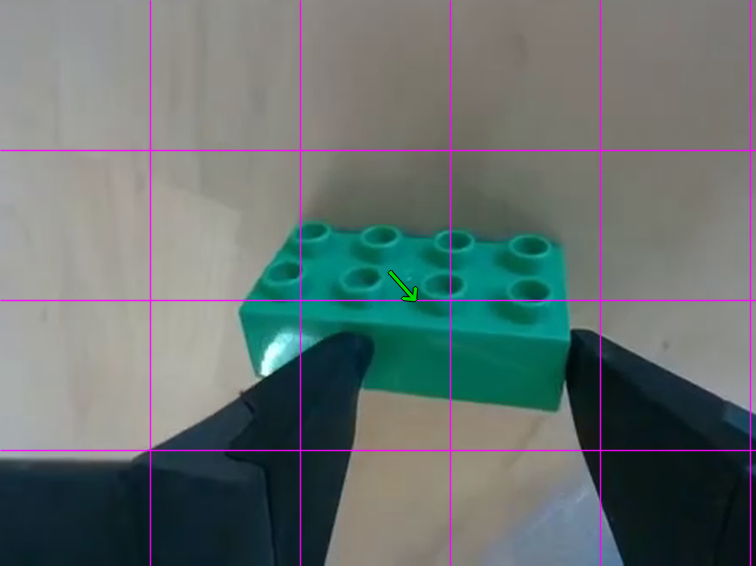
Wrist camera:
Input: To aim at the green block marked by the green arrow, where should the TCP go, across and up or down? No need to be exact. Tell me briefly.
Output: Jog 1 cm left and 1 cm up.
